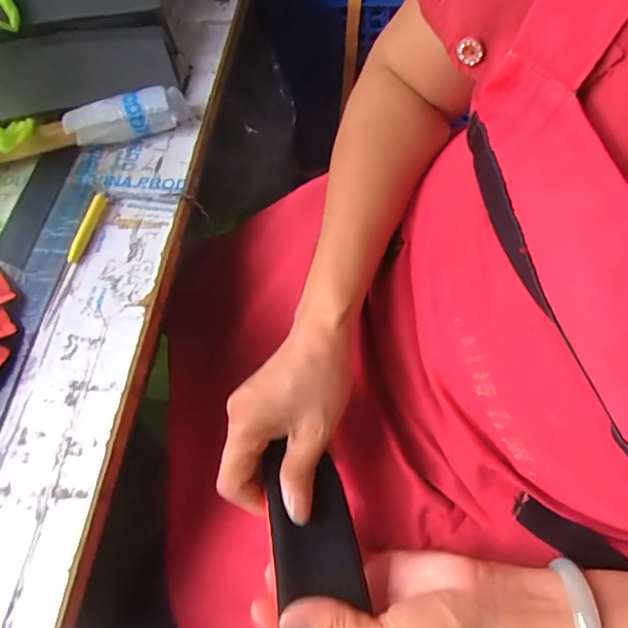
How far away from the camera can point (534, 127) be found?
0.644ft

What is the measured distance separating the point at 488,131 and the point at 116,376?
314 millimetres

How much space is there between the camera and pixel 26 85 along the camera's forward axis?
50.8cm

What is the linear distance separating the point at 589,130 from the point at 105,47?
1.636 feet

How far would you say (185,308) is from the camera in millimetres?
530

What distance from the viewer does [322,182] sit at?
49.4cm

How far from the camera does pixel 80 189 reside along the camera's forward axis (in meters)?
0.446

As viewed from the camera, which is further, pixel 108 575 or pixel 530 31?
pixel 108 575

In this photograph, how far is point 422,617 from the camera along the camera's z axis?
24.7 centimetres

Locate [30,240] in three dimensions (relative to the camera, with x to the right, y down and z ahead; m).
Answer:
(-0.267, -0.069, 0.428)

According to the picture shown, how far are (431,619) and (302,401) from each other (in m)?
0.136

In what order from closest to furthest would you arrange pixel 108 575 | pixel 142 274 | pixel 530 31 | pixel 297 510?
pixel 530 31
pixel 297 510
pixel 142 274
pixel 108 575

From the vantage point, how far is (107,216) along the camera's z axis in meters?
0.433

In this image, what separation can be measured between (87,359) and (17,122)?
27.9 centimetres

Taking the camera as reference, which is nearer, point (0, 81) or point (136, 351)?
point (136, 351)

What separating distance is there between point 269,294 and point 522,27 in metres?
0.354

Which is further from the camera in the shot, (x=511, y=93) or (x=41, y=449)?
(x=41, y=449)

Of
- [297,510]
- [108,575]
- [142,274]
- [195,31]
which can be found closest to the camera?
[297,510]

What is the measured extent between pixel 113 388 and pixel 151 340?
2.00 inches

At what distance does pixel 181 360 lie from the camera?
550mm

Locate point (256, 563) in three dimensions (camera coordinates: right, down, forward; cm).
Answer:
(-4.4, 19.2, 35.0)

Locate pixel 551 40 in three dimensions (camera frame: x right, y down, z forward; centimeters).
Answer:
(9.4, -10.9, 18.0)

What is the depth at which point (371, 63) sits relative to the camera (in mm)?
346
